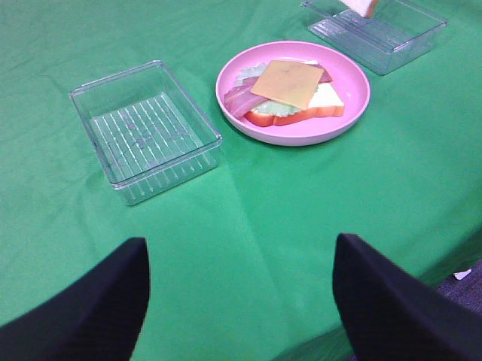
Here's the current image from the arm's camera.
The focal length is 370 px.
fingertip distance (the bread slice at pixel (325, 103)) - 41.3 centimetres
